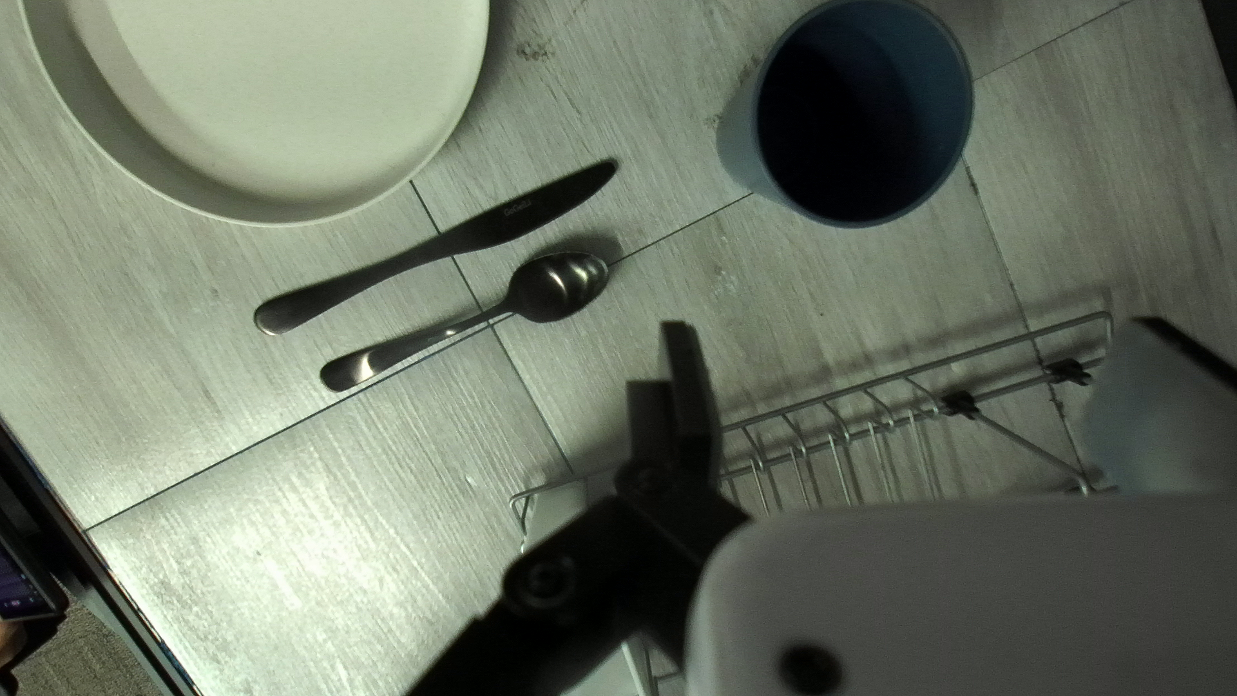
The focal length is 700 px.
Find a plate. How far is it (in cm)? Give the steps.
Location: (272, 107)
Edge pixels: (70, 112), (462, 112)
Apparent span = 462 - 70 = 392 px
Physical span ≈ 21.6 cm
Depth = focal length × physical span / apparent span = 700 × 21.6 / 392 = 38.6 cm
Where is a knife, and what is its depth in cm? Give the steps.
Location: (509, 221)
Edge pixels: (257, 325), (609, 178)
Apparent span = √((609 - 257)² + (325 - 178)²) = 381 px
Physical span ≈ 23.7 cm
Depth = focal length × physical span / apparent span = 700 × 23.7 / 381 = 43.5 cm
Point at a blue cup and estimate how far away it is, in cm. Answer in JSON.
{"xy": [844, 126], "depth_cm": 38.7}
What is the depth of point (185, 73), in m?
0.40
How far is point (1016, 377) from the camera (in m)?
0.46
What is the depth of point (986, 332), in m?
0.45
